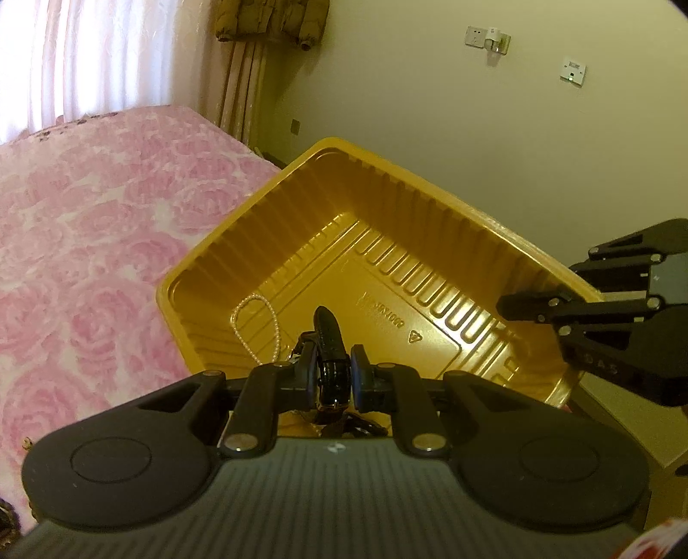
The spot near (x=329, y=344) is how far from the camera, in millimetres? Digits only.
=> 144
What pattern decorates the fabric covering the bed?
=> It has a floral pattern of large roses.
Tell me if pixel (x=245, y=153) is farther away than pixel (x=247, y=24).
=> no
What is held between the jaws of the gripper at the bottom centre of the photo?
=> It is holding a glossy black, curved, strap-like object.
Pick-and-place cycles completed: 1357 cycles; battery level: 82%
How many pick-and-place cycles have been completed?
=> 1357 pick-and-place cycles have been completed.
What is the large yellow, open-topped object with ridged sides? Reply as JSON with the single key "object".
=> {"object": "plastic bin"}
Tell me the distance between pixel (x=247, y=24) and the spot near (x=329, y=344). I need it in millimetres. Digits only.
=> 1738
